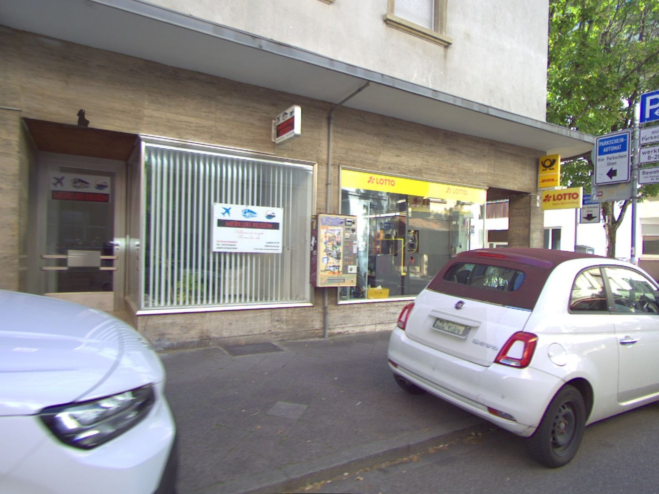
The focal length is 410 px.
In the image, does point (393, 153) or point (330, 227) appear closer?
point (330, 227)

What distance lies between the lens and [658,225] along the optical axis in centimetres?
1807

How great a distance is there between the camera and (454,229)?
349 inches

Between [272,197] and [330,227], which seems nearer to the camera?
[330,227]

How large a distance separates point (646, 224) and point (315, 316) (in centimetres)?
1852

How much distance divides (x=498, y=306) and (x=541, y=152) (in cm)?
707

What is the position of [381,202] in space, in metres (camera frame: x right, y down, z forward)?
(1.67, -1.39, 13.25)

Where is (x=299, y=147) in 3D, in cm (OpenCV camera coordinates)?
(-46, -144, 608)

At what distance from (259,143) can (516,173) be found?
5835mm

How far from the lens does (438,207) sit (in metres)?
8.28

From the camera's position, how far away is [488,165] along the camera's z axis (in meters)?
8.30

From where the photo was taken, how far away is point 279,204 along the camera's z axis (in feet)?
19.8

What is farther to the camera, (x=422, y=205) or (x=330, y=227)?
(x=422, y=205)

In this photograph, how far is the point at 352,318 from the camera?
21.2 feet

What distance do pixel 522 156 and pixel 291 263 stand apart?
5.69m

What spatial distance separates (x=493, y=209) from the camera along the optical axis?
24043mm

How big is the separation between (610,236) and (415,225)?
12350 millimetres

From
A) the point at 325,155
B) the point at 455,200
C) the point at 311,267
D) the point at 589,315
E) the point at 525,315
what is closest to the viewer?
the point at 525,315

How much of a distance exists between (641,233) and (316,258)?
2267 cm

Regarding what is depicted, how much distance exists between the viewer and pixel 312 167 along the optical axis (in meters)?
6.13

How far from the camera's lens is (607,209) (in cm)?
1614

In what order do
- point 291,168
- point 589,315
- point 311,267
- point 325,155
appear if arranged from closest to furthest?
1. point 589,315
2. point 311,267
3. point 325,155
4. point 291,168

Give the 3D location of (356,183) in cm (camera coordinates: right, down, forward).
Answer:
(43, -99, 660)
